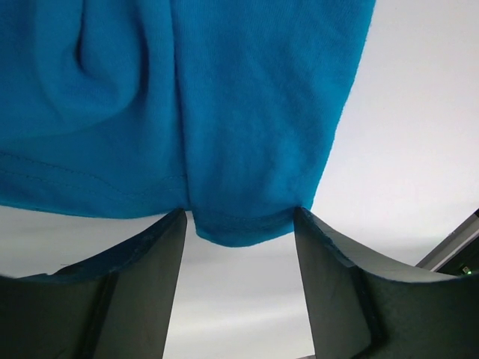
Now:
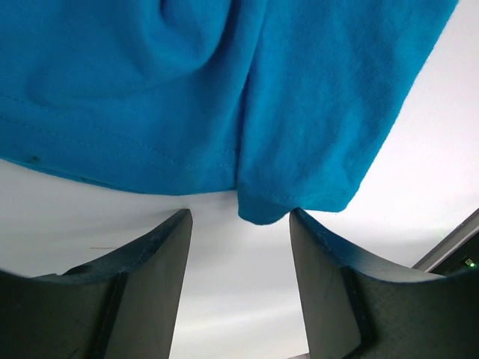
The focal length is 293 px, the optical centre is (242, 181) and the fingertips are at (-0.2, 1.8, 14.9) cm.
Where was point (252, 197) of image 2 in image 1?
[205, 219]
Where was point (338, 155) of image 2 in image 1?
[280, 180]
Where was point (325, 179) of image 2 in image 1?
[270, 202]
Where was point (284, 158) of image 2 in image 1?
[229, 184]
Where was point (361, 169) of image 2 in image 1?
[308, 190]
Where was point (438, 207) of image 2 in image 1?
[422, 214]
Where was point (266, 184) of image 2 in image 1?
[216, 207]
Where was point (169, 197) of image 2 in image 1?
[123, 220]
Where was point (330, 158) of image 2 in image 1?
[272, 183]
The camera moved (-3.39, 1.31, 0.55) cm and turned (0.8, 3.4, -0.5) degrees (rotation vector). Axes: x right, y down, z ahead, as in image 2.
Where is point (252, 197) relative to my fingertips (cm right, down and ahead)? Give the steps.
In image 1: (205, 219)
Lens distortion: small
With the camera's turn undone = (205, 219) rotated by (-0.8, -3.4, 0.5) degrees = (187, 223)
Parallax in x = 187 − 252 = -65 px
Pixels from centre = 187 − 242 = -55 px
Depth = (focal length × move right − pixels from centre × move ahead) / parallax = (293 × (-3.39) − (-55) × 0.55) / (-65) = (-993.27 − (-30.25)) / (-65) = -963.02 / (-65) = 14.8 cm
Right of the camera = (x − centre x) × depth / focal length = (252 − 242) × 14.8 / 293 = 0.5 cm
Down from the camera = (y − centre y) × depth / focal length = (197 − 181) × 14.8 / 293 = 0.8 cm
From the fingertips = (right, down, depth) − fingertips = (0.5, 0.8, 14.8) − (-0.2, 1.8, 14.9) = (0.7, -1.0, -0.1) cm
Would closing now pinch that exact spot? maybe
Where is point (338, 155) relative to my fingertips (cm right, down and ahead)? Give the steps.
In image 1: (280, 180)
Lens distortion: small
With the camera's turn undone = (280, 180) rotated by (-0.8, -3.4, 0.5) degrees = (262, 184)
Parallax in x = 262 − 338 = -76 px
Pixels from centre = 262 − 242 = 20 px
Depth = (focal length × move right − pixels from centre × move ahead) / parallax = (293 × (-3.39) − 20 × 0.55) / (-76) = (-993.27 − 11) / (-76) = -1004.27 / (-76) = 13.2 cm
Right of the camera = (x − centre x) × depth / focal length = (338 − 242) × 13.2 / 293 = 4.3 cm
Down from the camera = (y − centre y) × depth / focal length = (155 − 181) × 13.2 / 293 = -1.2 cm
From the fingertips = (right, down, depth) − fingertips = (4.3, -1.2, 13.2) − (-0.2, 1.8, 14.9) = (4.5, -3.0, -1.7) cm
Would closing now pinch that exact spot? no
